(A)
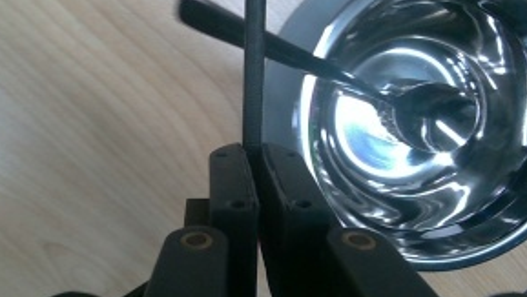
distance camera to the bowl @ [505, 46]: 20.3 centimetres
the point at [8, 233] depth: 20.5 centimetres
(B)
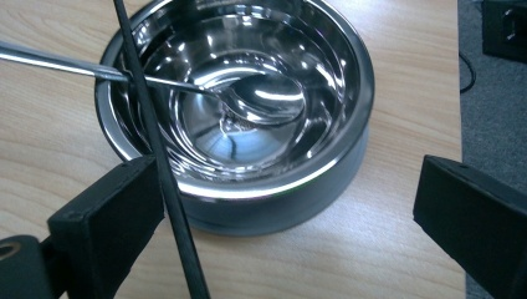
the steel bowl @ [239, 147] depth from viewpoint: 16.6 centimetres
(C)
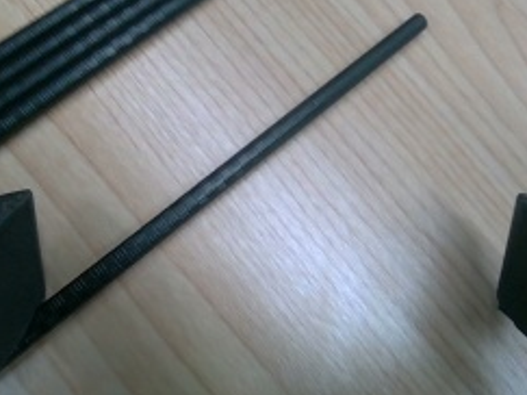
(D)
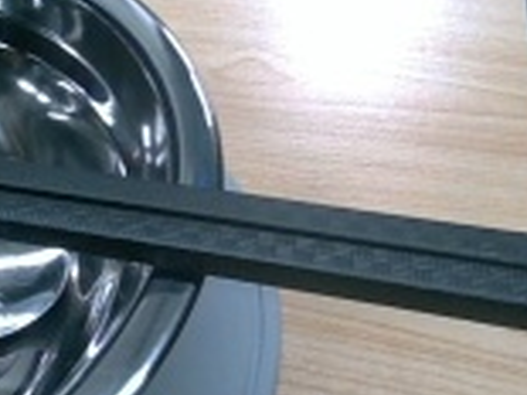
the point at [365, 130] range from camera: 19.5 centimetres
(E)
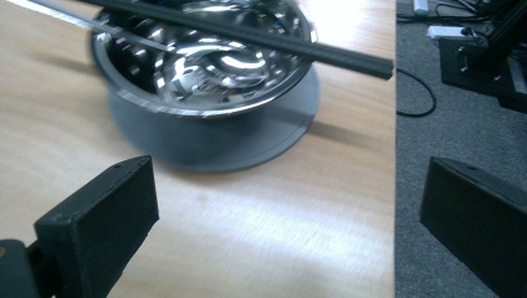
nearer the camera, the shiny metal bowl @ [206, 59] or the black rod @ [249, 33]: The black rod
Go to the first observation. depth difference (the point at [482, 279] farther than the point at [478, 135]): 3.5 centimetres
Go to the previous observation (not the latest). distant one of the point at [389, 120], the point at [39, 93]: The point at [389, 120]
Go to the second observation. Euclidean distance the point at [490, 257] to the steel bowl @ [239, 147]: 12.5 centimetres
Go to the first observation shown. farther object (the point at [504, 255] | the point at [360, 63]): The point at [504, 255]
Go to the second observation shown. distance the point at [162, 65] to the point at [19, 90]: 11.2 centimetres
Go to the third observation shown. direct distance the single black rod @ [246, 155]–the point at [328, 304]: 3.6 centimetres
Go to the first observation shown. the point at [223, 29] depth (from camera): 10.8 centimetres
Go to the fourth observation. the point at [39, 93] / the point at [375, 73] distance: 9.8 centimetres
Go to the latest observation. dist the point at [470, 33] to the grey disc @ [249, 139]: 163.4 centimetres
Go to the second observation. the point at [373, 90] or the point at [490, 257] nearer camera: The point at [490, 257]
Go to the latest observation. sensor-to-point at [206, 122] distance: 18.7 centimetres
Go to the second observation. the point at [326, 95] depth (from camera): 15.7 centimetres
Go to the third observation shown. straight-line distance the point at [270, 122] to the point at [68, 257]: 5.2 centimetres
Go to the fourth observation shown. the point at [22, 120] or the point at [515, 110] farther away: The point at [515, 110]
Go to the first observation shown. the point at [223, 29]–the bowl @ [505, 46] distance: 15.7 centimetres
